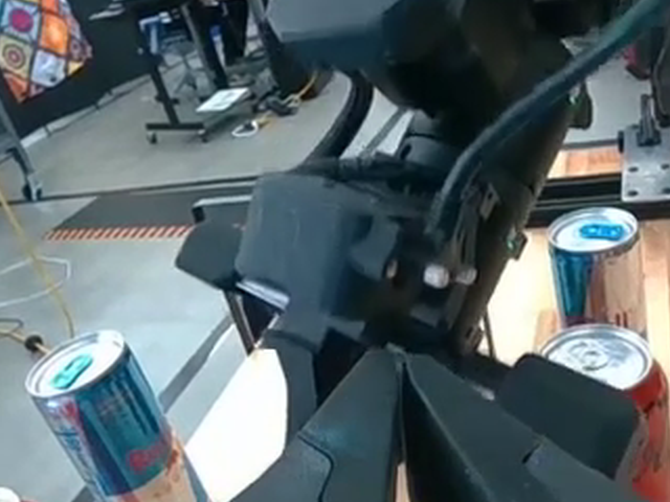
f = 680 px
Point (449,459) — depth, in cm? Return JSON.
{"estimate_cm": 7}
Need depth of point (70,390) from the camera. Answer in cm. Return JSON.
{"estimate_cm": 32}
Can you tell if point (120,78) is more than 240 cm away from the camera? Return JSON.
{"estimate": true}
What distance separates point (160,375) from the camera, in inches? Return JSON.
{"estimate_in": 86}
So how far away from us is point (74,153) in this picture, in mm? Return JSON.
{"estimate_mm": 4855}
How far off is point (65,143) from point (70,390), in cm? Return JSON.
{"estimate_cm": 526}
